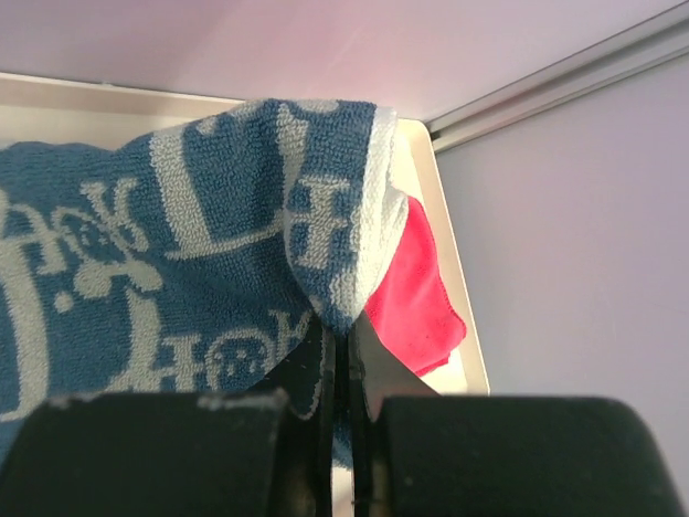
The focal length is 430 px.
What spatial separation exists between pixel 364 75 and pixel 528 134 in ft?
0.60

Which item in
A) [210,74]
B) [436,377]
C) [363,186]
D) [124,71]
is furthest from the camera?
[436,377]

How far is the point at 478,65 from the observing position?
1.043 feet

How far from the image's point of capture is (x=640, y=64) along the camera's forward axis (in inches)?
12.51

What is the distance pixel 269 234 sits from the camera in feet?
0.43

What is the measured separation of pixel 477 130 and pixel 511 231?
0.334ft

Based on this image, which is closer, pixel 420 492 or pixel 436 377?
pixel 420 492

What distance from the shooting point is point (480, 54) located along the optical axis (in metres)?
0.30

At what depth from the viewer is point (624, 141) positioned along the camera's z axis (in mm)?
342

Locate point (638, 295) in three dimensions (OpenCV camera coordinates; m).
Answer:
(0.244, 0.031, 0.354)

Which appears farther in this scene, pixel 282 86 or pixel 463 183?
pixel 463 183

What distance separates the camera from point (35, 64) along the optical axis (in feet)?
0.63

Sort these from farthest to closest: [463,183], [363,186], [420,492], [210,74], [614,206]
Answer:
[463,183]
[614,206]
[210,74]
[363,186]
[420,492]

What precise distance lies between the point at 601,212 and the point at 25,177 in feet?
1.29

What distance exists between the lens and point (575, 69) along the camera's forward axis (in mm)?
341

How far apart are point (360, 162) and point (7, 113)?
0.18 metres

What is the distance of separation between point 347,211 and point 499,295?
36.3cm

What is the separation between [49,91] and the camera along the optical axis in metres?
0.20

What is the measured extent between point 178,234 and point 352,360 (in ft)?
0.24

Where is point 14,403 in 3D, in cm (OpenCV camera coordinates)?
(-11.6, 5.1, 15.0)

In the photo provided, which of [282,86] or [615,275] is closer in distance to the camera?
[282,86]

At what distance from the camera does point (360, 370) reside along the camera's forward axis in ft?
0.29

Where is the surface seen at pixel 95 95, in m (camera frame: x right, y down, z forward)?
(-0.125, -0.082, 0.217)
